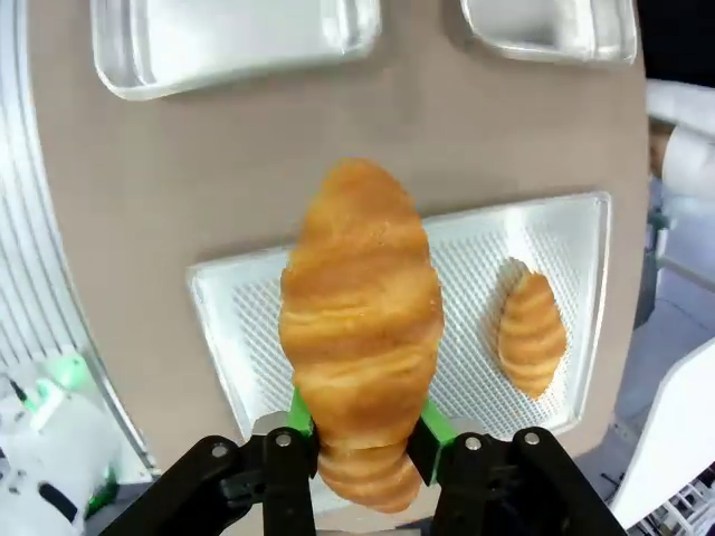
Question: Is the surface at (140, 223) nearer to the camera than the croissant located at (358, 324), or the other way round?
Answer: The croissant located at (358, 324).

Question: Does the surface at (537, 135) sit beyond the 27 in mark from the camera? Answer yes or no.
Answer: No.

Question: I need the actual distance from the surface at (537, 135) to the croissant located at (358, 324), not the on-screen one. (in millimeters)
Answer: 310 mm.

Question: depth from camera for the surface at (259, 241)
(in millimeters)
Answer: 313 mm.

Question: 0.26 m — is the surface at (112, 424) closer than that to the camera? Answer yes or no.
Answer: No.

